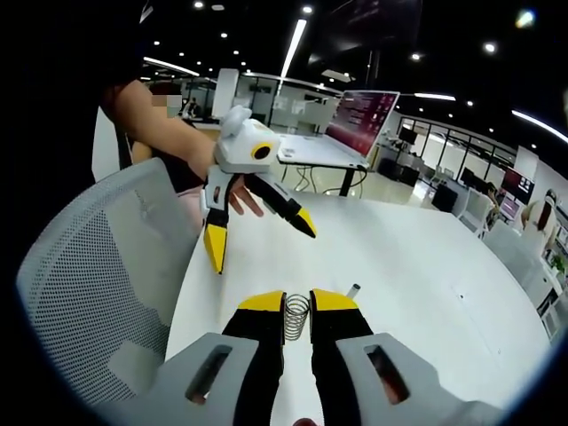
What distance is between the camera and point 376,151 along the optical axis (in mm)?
4630

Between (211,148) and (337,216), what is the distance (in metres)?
0.383

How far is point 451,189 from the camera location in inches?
127.36

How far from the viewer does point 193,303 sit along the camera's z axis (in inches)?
8.47

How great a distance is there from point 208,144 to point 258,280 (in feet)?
0.742

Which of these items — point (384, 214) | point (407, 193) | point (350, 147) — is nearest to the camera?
point (350, 147)

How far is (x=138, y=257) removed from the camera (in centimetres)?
18.5

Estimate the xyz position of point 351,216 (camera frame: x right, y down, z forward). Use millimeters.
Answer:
(176, 19, 542)

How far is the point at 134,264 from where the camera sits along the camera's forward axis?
0.173 meters

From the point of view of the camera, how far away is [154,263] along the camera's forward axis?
0.213 metres

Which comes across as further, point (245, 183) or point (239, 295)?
point (245, 183)

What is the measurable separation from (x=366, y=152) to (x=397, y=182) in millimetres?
4912

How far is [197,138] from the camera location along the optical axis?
251 millimetres

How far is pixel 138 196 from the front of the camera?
7.96 inches

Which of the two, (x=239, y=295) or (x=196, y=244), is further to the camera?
(x=196, y=244)

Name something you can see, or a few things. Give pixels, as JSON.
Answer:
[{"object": "spring", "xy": [297, 316]}]

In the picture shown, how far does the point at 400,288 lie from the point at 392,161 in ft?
16.951

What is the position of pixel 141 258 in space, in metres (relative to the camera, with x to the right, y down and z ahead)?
(-0.204, 0.067, 0.190)
